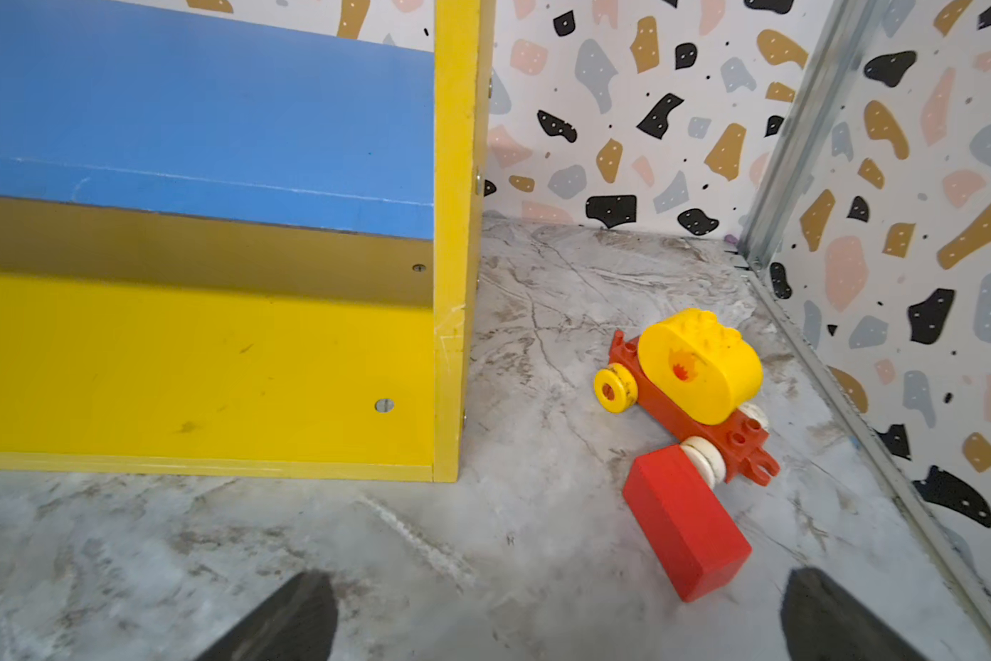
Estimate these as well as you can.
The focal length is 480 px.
gripper aperture needed for the red block at pixel 691,532?
Answer:
3.7 centimeters
